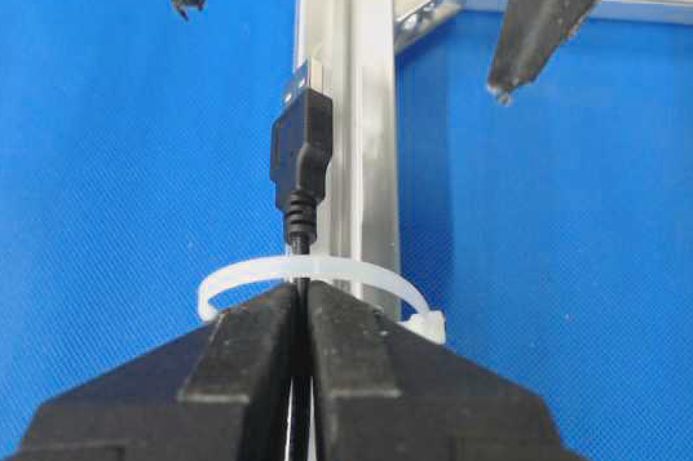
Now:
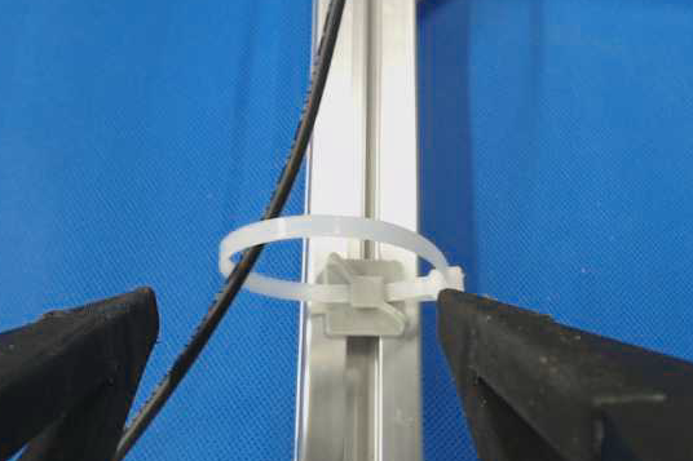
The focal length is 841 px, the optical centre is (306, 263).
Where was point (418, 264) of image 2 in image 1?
[401, 307]
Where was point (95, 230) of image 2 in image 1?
[74, 280]
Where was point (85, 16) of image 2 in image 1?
[68, 70]
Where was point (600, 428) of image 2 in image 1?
on the gripper
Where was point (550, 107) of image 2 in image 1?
[529, 156]
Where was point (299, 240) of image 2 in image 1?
hidden
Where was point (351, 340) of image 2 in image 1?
hidden
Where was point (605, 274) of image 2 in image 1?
[589, 320]
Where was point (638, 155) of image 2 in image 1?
[617, 202]
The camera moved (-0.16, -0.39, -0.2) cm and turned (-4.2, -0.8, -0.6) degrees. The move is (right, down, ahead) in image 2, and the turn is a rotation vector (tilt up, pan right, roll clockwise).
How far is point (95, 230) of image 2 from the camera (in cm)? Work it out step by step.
Match in image 1: (74, 280)
Lens distortion: small
Corrected for the turn = (74, 280) rotated by (4.2, 0.8, 0.6) degrees = (86, 216)
Shift in y = 216 - 230 = -14 px
Pixels from centre = 216 - 263 = -47 px
Depth = (focal length * move down - pixels from centre * move ahead) / shift = (841 * (-0.39) - (-47) * (-0.2)) / (-14) = (-327.99 - 9.4) / (-14) = -337.39 / (-14) = 24.1 cm
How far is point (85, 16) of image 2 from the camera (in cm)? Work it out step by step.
Match in image 1: (68, 70)
Lens distortion: small
Corrected for the turn = (68, 70) rotated by (4.2, 0.8, 0.6) degrees = (78, 2)
Shift in y = 2 - 16 = -14 px
Pixels from centre = 2 - 263 = -261 px
Depth = (focal length * move down - pixels from centre * move ahead) / shift = (841 * (-0.39) - (-261) * (-0.2)) / (-14) = (-327.99 - 52.2) / (-14) = -380.19 / (-14) = 27.2 cm
